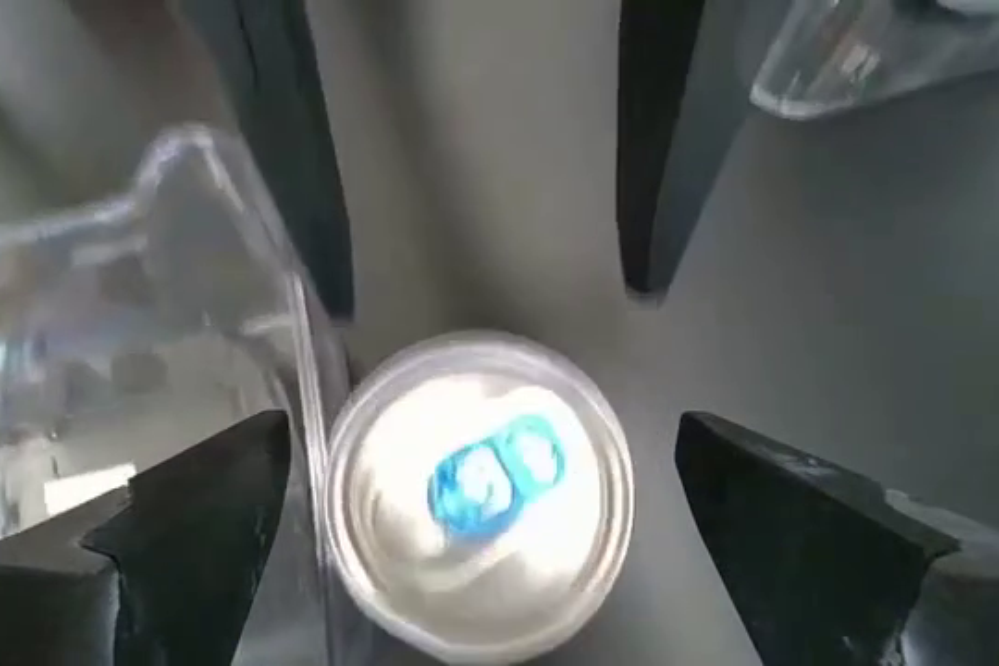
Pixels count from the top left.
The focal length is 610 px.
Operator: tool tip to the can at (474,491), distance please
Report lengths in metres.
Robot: About 0.011m straight-line.
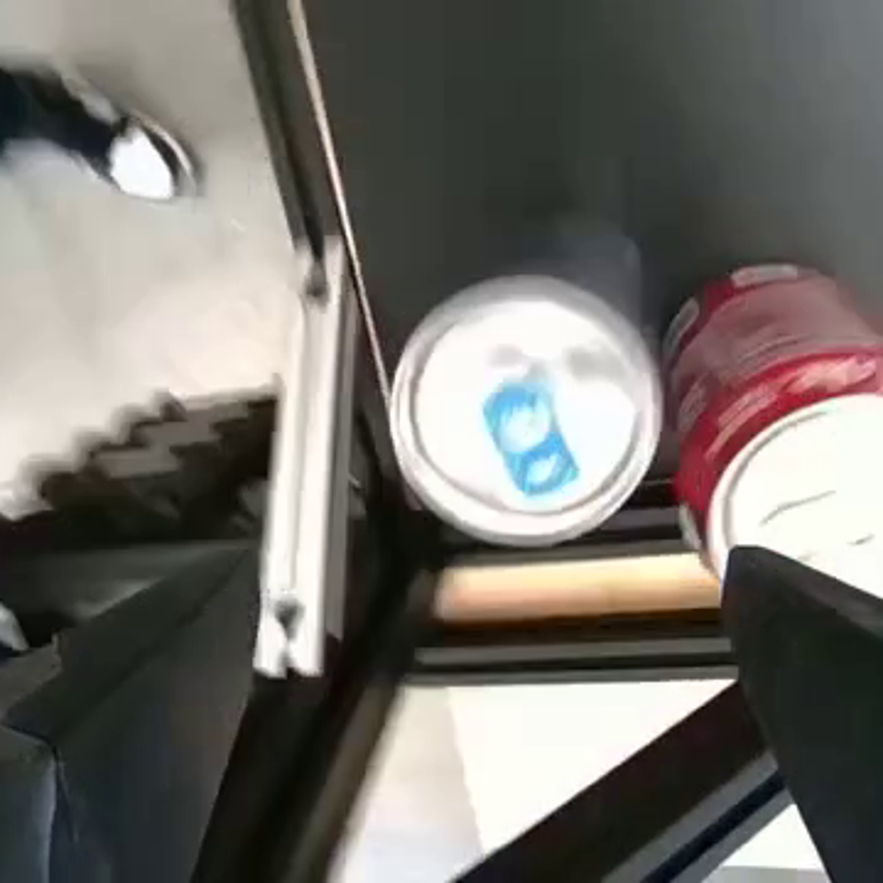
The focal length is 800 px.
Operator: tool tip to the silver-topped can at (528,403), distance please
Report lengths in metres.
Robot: About 0.080m straight-line.
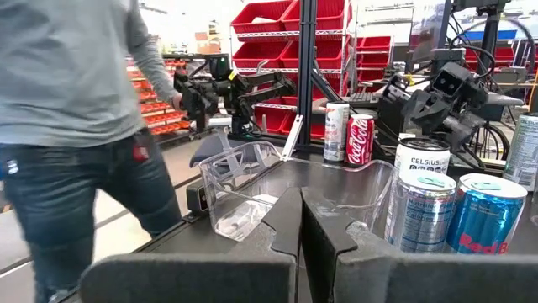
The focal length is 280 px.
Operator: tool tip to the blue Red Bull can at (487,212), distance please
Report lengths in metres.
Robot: About 0.234m straight-line.
